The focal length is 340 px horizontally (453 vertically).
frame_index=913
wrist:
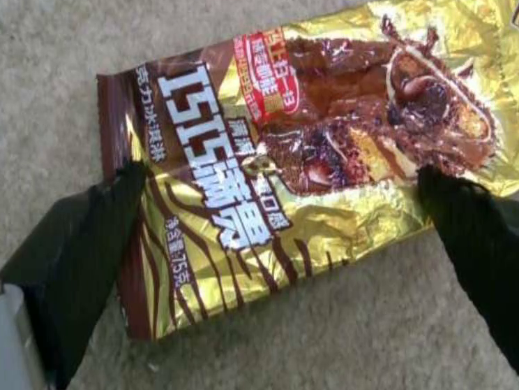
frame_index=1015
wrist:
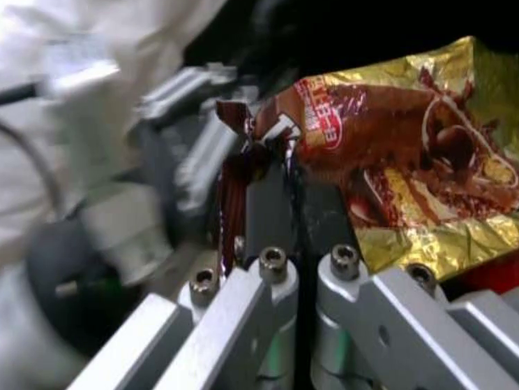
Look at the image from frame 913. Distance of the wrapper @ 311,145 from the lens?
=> 12.8 centimetres
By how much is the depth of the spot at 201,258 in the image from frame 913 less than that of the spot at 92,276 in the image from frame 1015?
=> 7.5 centimetres
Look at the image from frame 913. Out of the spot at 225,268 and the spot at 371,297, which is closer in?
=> the spot at 225,268
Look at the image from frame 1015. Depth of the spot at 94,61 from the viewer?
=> 15.1 centimetres
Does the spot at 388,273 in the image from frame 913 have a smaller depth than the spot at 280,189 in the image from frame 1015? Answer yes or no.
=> no
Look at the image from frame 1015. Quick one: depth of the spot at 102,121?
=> 15.4 centimetres
